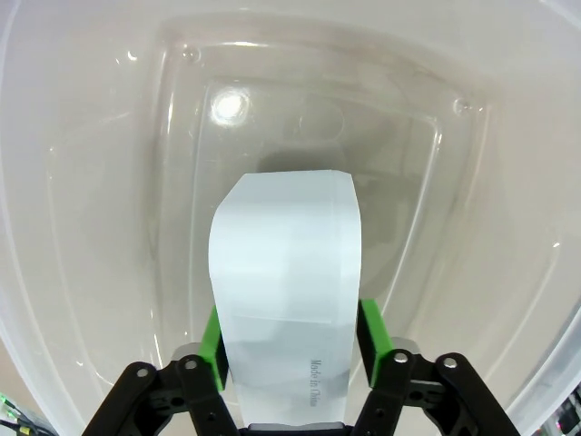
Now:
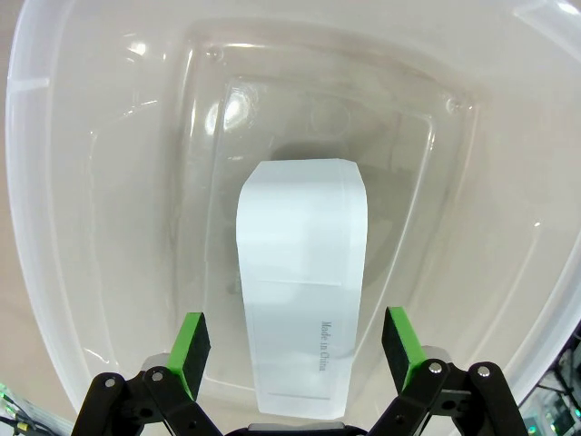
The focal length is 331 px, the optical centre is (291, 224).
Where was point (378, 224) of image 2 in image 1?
[377, 239]
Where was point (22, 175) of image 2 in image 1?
out of view
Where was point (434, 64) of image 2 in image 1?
[439, 58]
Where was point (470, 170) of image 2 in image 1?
[480, 177]
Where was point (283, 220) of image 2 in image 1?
[261, 250]
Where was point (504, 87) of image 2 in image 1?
[517, 84]
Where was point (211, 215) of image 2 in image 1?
[194, 230]
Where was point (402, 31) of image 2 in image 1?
[402, 21]
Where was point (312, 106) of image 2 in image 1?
[301, 109]
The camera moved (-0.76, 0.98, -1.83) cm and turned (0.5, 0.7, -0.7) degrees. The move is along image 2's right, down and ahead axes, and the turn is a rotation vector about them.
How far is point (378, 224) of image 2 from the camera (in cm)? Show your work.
Same point in image 1: (377, 239)
Lens distortion: small
With the camera's turn undone = (377, 239) rotated by (-0.5, -0.7, 0.7) degrees = (373, 243)
Parallax in y = 243 - 224 = 19 px
Pixels from centre = 243 - 224 = 19 px
Depth = (focal length * move down - pixels from centre * move ahead) / parallax = (331 * 0.98 - 19 * (-1.83)) / 19 = (324.38 - (-34.77)) / 19 = 359.15 / 19 = 18.9 cm
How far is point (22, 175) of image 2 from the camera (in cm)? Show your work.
Same point in image 1: out of view, so can't triangulate
Depth by eye ≈ 8.3 cm
